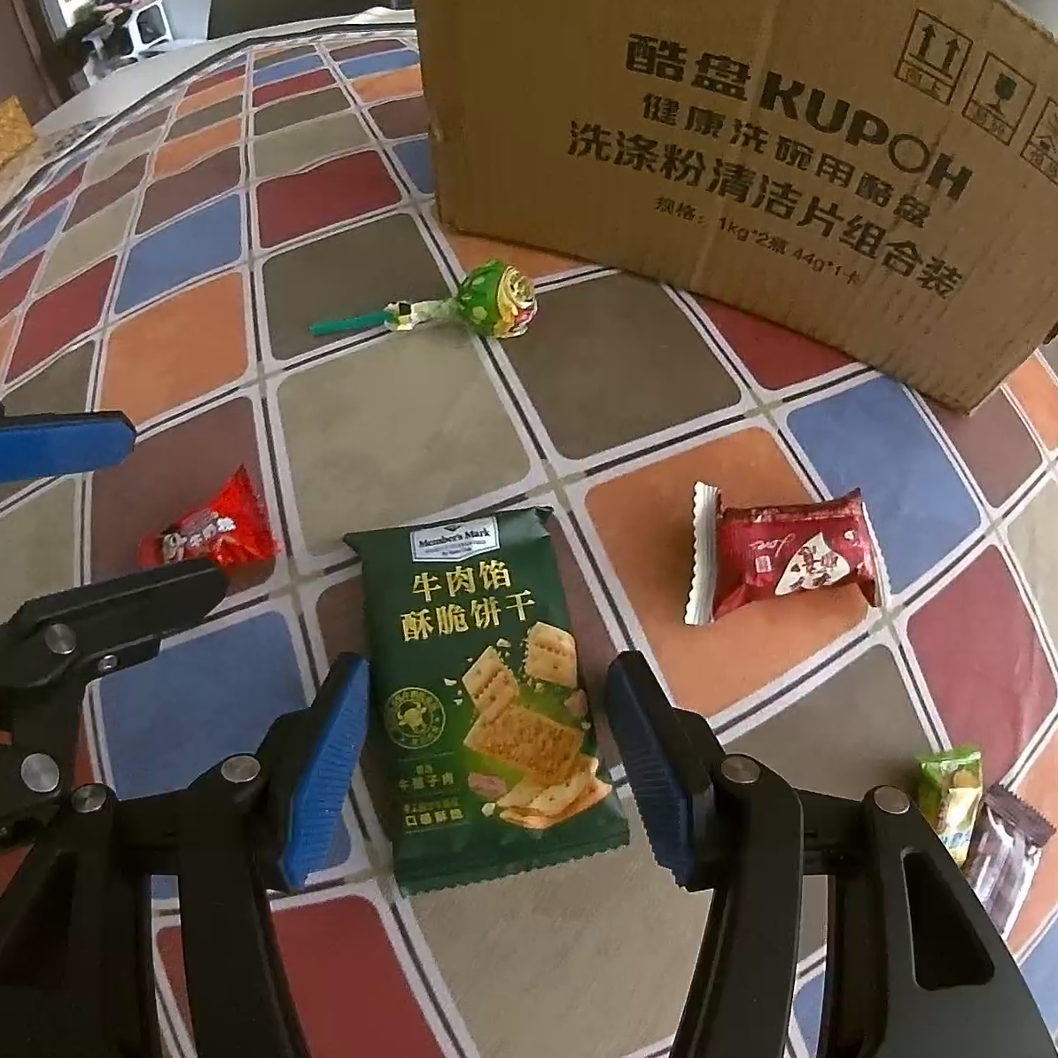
Input: Before I do anything, I need to know how wide the green cracker pack at 498,783 is.
Output: ~4.3 cm
